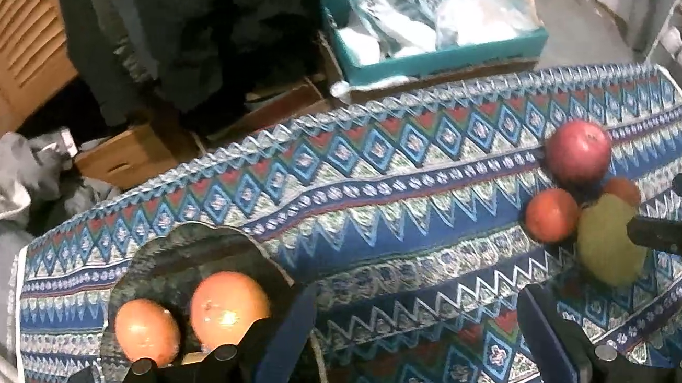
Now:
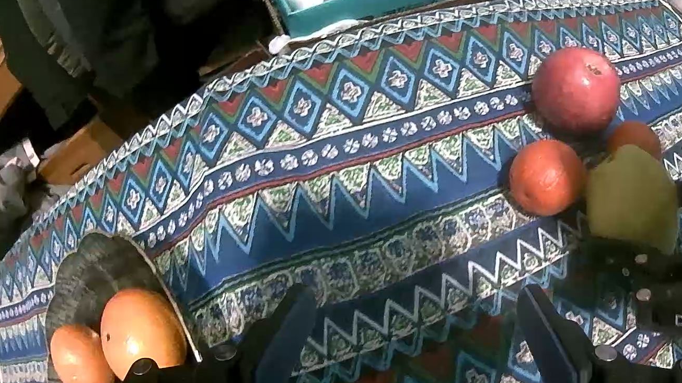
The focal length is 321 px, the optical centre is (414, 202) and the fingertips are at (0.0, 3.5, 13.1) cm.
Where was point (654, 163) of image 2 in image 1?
[632, 211]
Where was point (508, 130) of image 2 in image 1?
[526, 180]
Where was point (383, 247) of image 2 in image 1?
[437, 256]
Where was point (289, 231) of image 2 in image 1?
[371, 240]
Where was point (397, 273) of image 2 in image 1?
[446, 275]
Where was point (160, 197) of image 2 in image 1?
[247, 204]
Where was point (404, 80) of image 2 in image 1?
[453, 136]
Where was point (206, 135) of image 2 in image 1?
[299, 160]
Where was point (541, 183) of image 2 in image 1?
[548, 219]
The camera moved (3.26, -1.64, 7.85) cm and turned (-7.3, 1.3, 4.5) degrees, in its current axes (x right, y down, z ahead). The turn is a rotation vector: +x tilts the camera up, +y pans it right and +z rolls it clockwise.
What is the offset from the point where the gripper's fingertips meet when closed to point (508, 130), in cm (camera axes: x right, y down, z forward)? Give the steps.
Same point in image 1: (526, 180)
Lens distortion: small
Without the rotation = (526, 180) rotated by (7.3, -1.3, -4.5) degrees = (516, 130)
Parallax in x = 516 − 508 = 8 px, too small to triangulate
Estimated depth ≈ 22.4 cm
Right of the camera ≈ 6.9 cm
Down from the camera ≈ -5.3 cm
From the fingertips = (right, down, depth) − fingertips = (6.9, -5.3, 22.4) − (0.0, 3.5, 13.1) = (6.9, -8.8, 9.3) cm
Between the fingers? no
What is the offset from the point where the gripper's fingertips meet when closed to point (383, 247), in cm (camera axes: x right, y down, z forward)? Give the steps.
Same point in image 1: (437, 256)
Lens distortion: small
Without the rotation = (437, 256) rotated by (7.3, -1.3, -4.5) degrees = (432, 213)
Parallax in x = 432 − 383 = 49 px
Pixels from centre = 432 − 414 = 18 px
Depth = (focal length × move right − pixels from centre × move ahead) / parallax = (321 × 3.26 − 18 × 7.85) / 49 = (1046.46 − 141.3) / 49 = 905.16 / 49 = 18.5 cm
Right of the camera = (x − centre x) × depth / focal length = (383 − 414) × 18.5 / 321 = -1.8 cm
Down from the camera = (y − centre y) × depth / focal length = (247 − 202) × 18.5 / 321 = 2.6 cm
From the fingertips = (right, down, depth) − fingertips = (-1.8, 2.6, 18.5) − (0.0, 3.5, 13.1) = (-1.8, -0.9, 5.4) cm
Between the fingers? no
